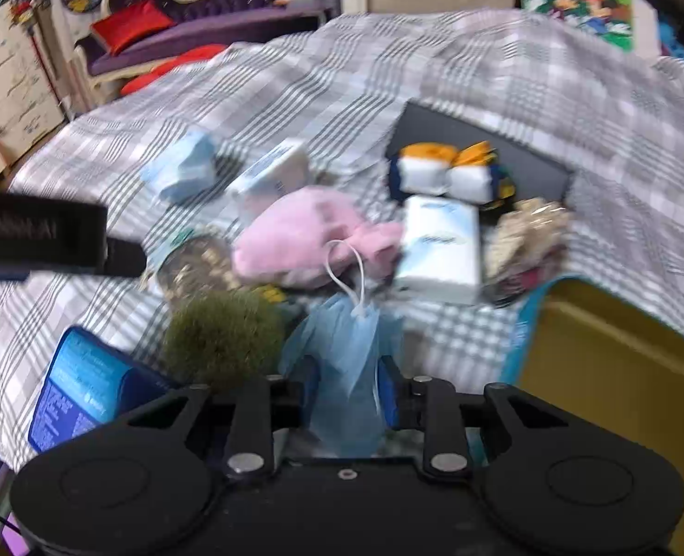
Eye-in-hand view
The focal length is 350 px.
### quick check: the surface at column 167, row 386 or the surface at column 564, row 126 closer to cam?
surface at column 167, row 386

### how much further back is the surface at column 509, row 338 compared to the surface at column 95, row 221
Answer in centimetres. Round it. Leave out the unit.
13

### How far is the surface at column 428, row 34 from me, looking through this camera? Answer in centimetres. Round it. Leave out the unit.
51

